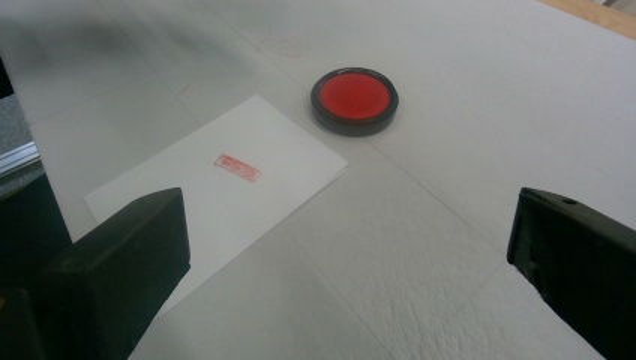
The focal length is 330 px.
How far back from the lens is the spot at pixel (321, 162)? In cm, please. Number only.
23.4
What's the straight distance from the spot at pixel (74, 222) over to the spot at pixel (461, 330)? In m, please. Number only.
0.240
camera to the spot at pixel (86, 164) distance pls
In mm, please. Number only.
234
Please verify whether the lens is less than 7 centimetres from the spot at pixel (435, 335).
No
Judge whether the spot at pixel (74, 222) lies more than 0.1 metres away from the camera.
Yes
